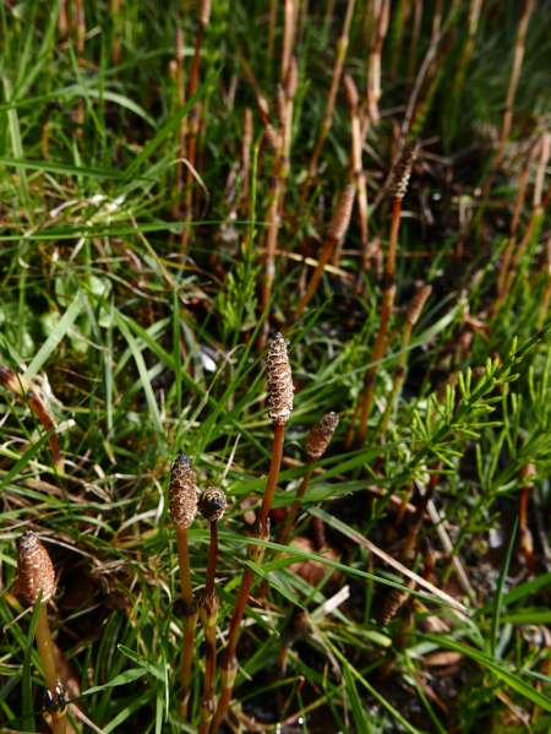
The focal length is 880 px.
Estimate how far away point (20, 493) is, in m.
0.368
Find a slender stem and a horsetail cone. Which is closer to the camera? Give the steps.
Slender stem: pixel (247, 586), depth: about 29.8 cm
Horsetail cone: pixel (279, 381), depth: about 25.7 cm
Comparison: 25.7 < 29.8
Closer: horsetail cone
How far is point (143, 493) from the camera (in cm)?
38.9
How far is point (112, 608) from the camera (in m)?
0.368
